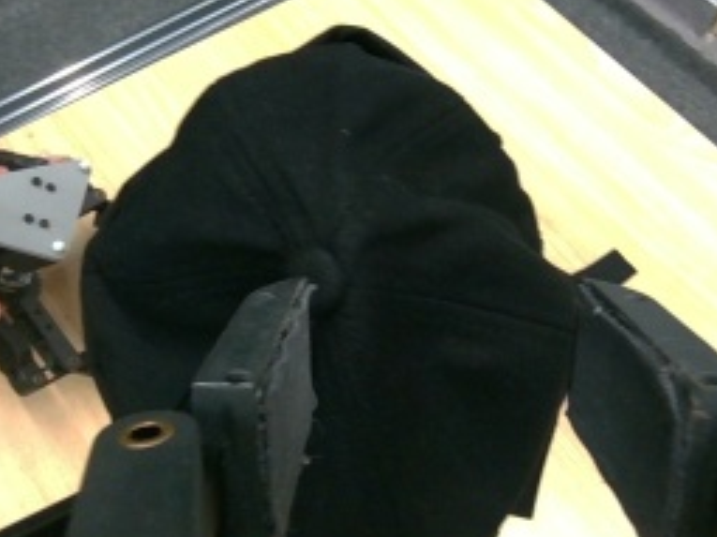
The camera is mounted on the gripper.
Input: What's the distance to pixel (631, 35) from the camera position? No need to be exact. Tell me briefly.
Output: About 1397 mm.
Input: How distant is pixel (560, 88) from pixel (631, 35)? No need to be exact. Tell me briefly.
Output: Somewhere around 1067 mm.
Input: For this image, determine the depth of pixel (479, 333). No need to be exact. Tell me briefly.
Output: 164 mm, roughly.
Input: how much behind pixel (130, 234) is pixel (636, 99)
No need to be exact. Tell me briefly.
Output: About 349 mm further away.
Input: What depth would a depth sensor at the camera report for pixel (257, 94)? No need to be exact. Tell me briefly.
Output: The depth is 169 mm.
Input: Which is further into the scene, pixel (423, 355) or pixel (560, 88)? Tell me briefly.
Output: It would be pixel (560, 88).
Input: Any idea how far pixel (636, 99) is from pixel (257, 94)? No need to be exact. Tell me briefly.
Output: Best guess: 445 mm.
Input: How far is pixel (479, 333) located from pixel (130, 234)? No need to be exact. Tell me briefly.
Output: The distance is about 96 mm.
